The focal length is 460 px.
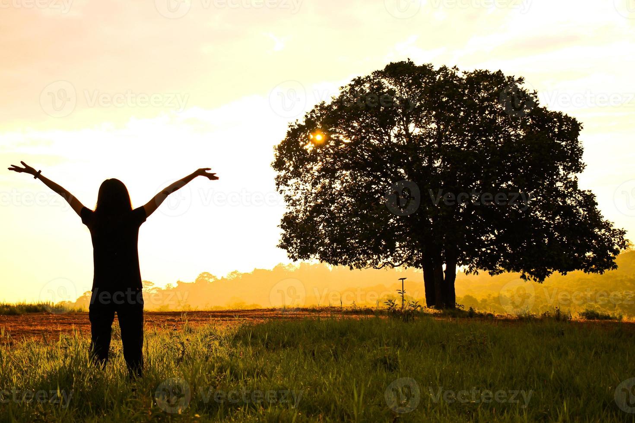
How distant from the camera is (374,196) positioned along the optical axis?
22922 mm

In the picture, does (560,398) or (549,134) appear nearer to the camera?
(560,398)

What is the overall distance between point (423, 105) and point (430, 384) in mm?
18160

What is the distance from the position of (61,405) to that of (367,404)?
3.57 m

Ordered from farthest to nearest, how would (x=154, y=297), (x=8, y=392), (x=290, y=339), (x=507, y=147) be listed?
1. (x=507, y=147)
2. (x=154, y=297)
3. (x=290, y=339)
4. (x=8, y=392)

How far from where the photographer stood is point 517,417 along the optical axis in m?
5.29

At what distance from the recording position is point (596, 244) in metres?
21.8

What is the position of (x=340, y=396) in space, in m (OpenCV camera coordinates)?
(0.29, 2.35, 5.81)

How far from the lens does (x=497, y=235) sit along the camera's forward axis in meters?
22.3

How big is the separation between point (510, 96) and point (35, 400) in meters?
22.8

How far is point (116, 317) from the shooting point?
1434 centimetres

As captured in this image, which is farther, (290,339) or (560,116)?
(560,116)

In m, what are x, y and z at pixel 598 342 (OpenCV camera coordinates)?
(6.34, 2.95, 10.29)

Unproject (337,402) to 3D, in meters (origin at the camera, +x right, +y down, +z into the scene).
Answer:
(0.25, 2.36, 5.62)

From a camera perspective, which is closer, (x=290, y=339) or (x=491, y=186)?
(x=290, y=339)

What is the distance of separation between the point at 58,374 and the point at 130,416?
5.97 ft

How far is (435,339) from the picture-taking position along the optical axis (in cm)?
1011

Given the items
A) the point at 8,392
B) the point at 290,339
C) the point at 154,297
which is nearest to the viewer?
the point at 8,392

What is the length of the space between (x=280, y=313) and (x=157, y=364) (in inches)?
457

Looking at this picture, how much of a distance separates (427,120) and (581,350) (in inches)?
632

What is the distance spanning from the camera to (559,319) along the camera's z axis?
16.7 meters

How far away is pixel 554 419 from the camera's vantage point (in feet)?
18.4

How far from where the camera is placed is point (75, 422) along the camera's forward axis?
5.01 m
